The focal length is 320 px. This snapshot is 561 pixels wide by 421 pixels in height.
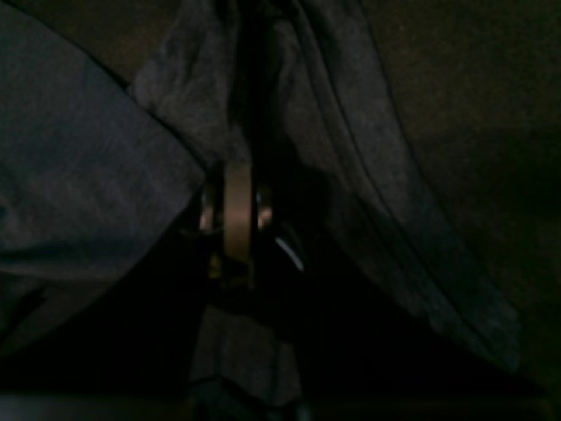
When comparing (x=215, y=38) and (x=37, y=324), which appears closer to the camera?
(x=215, y=38)

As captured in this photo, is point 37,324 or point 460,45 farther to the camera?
point 37,324

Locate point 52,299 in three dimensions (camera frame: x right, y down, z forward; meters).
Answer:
(-0.136, 0.053, 0.176)

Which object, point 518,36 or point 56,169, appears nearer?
point 518,36

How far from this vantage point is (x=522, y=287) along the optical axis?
0.129 m

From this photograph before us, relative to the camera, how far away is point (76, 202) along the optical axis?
0.497 feet

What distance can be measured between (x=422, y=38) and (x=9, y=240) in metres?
0.221

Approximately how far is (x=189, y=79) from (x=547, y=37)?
119 millimetres

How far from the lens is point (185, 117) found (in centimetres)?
12.9

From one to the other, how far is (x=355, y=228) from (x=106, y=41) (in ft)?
0.449

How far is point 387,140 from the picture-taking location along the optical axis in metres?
0.122

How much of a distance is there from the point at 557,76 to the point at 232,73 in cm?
10.5

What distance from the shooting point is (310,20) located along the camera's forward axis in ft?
0.379

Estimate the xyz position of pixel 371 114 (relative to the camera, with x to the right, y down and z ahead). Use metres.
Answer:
(0.032, -0.035, 0.121)

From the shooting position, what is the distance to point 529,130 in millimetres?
114

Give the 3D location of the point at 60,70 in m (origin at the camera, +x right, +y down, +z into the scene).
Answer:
(-0.107, -0.068, 0.144)

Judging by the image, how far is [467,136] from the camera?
11.9 centimetres

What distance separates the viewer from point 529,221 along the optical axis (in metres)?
0.122

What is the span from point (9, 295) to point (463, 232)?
0.245 m

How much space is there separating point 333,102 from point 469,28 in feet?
0.152

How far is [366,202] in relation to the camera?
130mm
